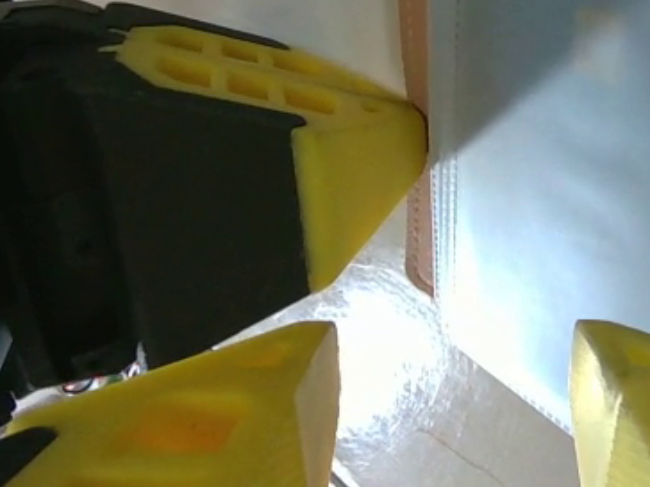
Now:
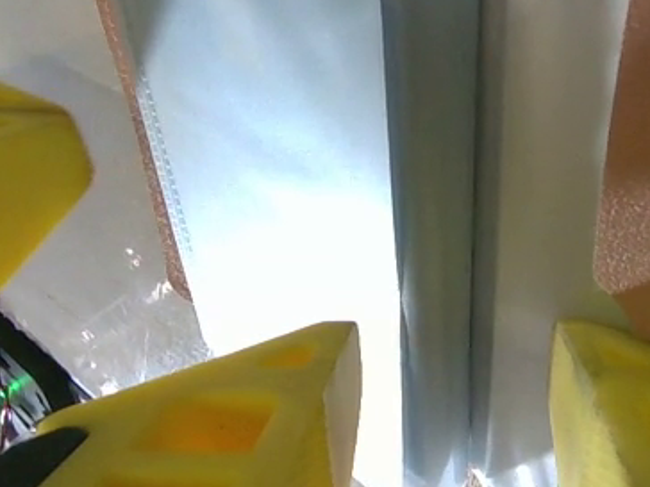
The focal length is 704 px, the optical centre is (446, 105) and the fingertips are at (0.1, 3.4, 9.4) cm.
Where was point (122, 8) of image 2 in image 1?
[452, 21]
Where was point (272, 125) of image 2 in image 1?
[604, 133]
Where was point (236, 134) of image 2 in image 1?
[555, 138]
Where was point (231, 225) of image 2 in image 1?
[511, 221]
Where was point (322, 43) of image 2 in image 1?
out of view
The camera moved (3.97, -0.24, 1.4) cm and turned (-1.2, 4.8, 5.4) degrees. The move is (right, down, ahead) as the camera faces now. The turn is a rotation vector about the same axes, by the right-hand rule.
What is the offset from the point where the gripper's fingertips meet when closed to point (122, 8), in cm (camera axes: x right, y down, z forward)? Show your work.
Same point in image 1: (452, 21)
Lens distortion: small
With the camera's turn undone = (452, 21) rotated by (1.2, -4.8, -5.4) degrees = (384, 8)
Disparity in x = 384 - 122 = 262 px
Pixels from centre = 384 - 446 = -62 px
Depth = (focal length * move right - pixels from centre * move ahead) / disparity = (704 * 3.97 - (-62) * 1.4) / 262 = (2794.88 - (-86.8)) / 262 = 2881.68 / 262 = 11.0 cm
Right of the camera = (x - centre x) * depth / focal length = (122 - 446) * 11.0 / 704 = -5.1 cm
Down from the camera = (y - centre y) * depth / focal length = (8 - 105) * 11.0 / 704 = -1.5 cm
From the fingertips = (right, down, depth) - fingertips = (-5.1, -1.5, 11.0) - (0.1, 3.4, 9.4) = (-5.2, -4.9, 1.6) cm
Between the fingers? no
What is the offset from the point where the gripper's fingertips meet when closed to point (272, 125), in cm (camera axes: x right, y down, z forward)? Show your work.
Same point in image 1: (604, 133)
Lens distortion: small
With the camera's turn undone = (604, 133) rotated by (1.2, -4.8, -5.4) degrees = (544, 106)
Disparity in x = 544 - 272 = 272 px
Pixels from centre = 544 - 446 = 98 px
Depth = (focal length * move right - pixels from centre * move ahead) / disparity = (704 * 3.97 - 98 * 1.4) / 272 = (2794.88 - 137.2) / 272 = 2657.68 / 272 = 9.8 cm
Right of the camera = (x - centre x) * depth / focal length = (272 - 446) * 9.8 / 704 = -2.4 cm
Down from the camera = (y - centre y) * depth / focal length = (125 - 105) * 9.8 / 704 = 0.3 cm
From the fingertips = (right, down, depth) - fingertips = (-2.4, 0.3, 9.8) - (0.1, 3.4, 9.4) = (-2.5, -3.1, 0.4) cm
Between the fingers? no
